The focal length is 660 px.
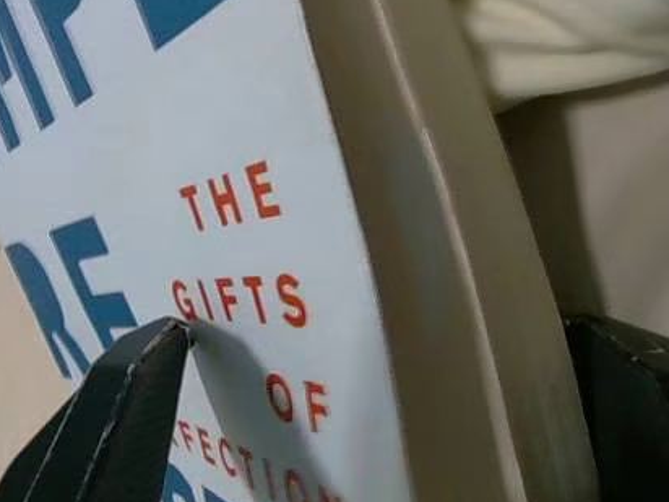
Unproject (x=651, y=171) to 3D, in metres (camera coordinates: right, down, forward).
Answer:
(0.046, -0.012, 0.095)

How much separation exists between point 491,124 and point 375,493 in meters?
0.051

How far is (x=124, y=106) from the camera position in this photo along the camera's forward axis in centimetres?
10.7

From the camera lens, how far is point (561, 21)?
8.2 cm

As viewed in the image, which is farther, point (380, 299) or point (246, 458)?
point (246, 458)

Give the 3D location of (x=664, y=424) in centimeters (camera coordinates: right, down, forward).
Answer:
(3.9, 2.0, 7.8)

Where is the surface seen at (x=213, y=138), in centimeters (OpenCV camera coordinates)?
(-1.7, -1.6, 9.3)

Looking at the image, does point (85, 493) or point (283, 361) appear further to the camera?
point (283, 361)

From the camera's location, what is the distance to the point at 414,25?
0.261ft

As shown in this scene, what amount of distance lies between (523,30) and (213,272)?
0.058m

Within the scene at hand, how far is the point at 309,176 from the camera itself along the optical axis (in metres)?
0.080

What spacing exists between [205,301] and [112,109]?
0.036m

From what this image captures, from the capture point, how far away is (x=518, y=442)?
82 millimetres

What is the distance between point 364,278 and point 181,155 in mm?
39

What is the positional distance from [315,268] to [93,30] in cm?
5.8

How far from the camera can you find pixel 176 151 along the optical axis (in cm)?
10.1

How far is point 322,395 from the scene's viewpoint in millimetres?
92

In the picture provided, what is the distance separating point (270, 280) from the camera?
0.307ft

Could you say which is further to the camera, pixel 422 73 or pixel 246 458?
pixel 246 458

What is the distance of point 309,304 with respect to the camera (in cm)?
8.8
